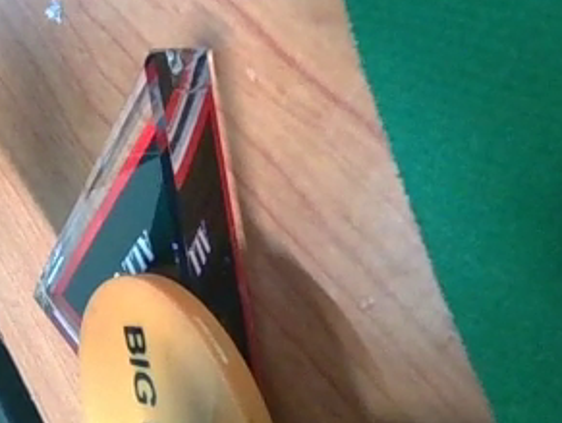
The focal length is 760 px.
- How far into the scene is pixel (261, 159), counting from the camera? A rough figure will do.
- 10 cm
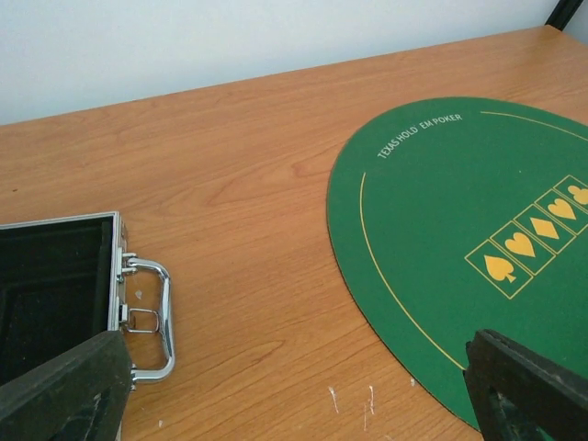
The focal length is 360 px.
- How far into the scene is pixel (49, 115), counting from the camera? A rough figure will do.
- 46 cm
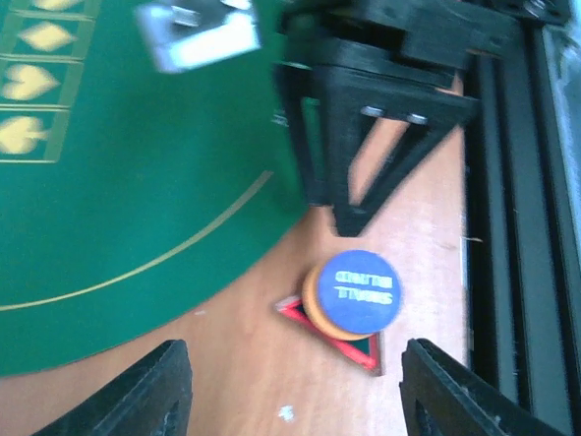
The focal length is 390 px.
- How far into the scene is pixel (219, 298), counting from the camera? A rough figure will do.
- 22 cm
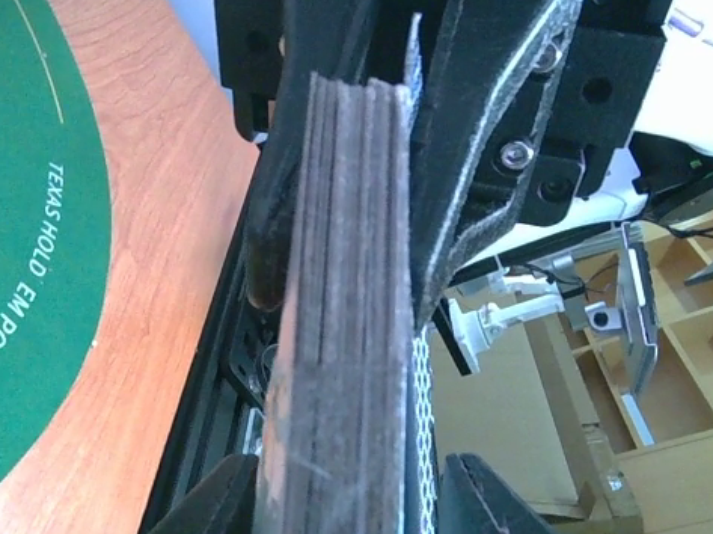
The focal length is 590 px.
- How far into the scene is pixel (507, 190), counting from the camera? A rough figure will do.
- 12 cm
